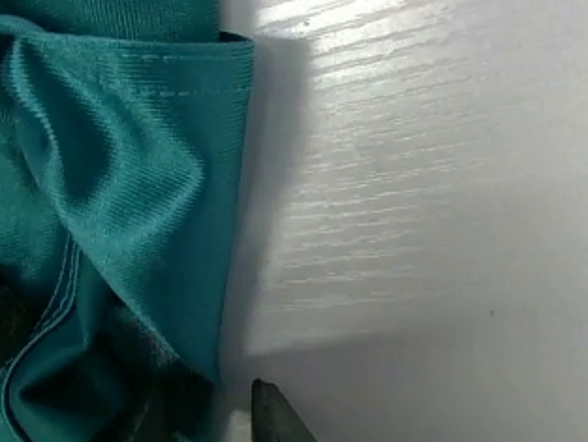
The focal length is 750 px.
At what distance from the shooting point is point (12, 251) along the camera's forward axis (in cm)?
14.5

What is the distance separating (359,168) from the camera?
131mm

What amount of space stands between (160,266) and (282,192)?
2.6 centimetres

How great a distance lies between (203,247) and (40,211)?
3.5 cm

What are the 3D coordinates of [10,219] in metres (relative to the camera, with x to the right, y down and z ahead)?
(-0.056, 0.000, 0.144)

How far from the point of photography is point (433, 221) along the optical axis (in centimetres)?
12.9

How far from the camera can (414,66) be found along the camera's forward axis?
0.409 feet

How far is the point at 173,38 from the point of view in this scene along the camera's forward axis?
128 millimetres

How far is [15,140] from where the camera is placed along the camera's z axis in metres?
0.14

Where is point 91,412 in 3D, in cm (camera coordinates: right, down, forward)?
(-4.3, 4.1, 15.2)

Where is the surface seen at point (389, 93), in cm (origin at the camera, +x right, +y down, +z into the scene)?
(1.5, -2.1, 12.7)

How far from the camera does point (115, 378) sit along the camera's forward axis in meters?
0.15

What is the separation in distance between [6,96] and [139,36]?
28mm

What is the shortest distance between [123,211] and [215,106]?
2.4 centimetres

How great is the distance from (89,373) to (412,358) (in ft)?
0.22

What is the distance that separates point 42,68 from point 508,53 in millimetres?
74

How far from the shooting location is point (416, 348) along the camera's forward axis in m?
0.14

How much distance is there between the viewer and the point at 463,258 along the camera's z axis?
12.9 cm

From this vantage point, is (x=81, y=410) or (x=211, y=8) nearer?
(x=211, y=8)

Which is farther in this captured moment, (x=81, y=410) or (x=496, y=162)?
(x=81, y=410)
